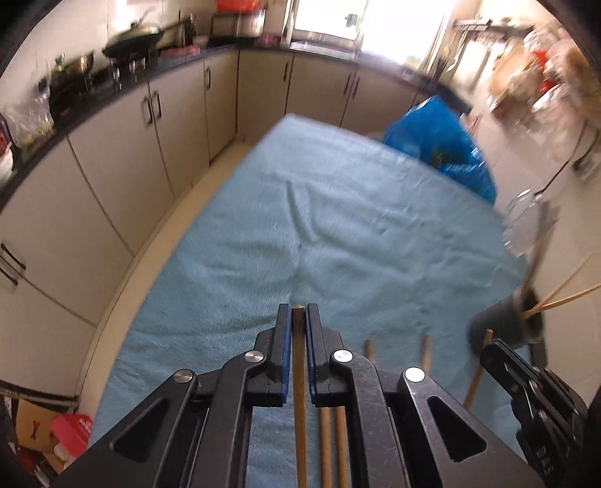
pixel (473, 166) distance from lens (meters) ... 0.470
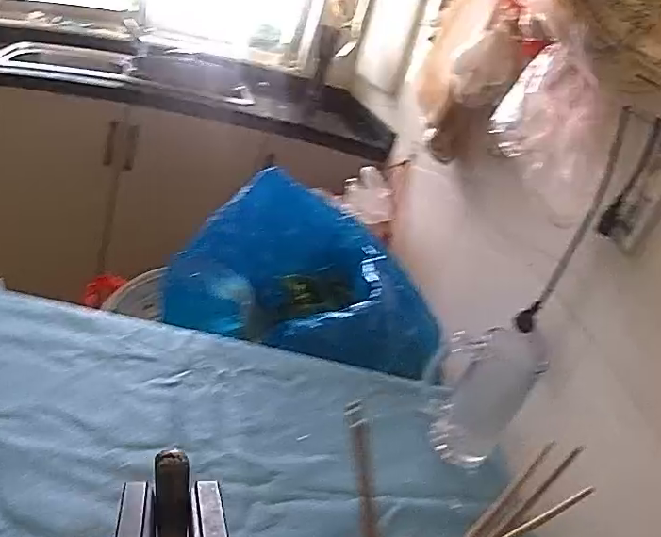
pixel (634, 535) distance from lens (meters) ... 0.579
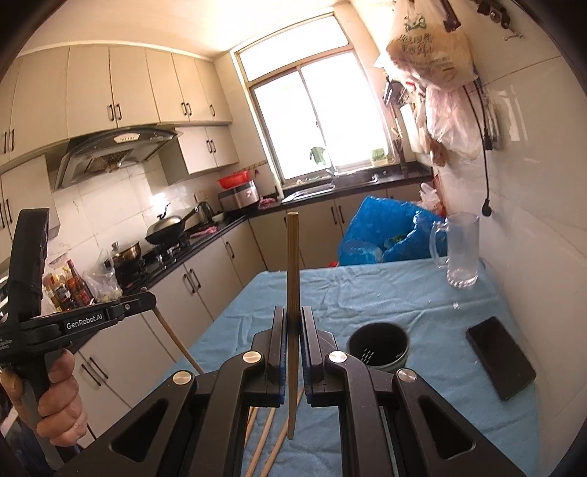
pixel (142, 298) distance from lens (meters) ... 0.176
